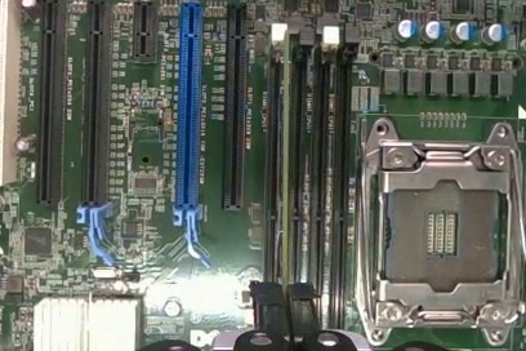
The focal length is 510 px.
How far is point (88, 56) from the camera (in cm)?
23.0
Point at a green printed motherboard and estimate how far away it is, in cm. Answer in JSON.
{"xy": [382, 120], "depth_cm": 23.4}
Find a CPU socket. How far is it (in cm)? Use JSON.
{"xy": [442, 260], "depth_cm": 23.2}
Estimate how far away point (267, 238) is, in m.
0.232
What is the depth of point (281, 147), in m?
0.232
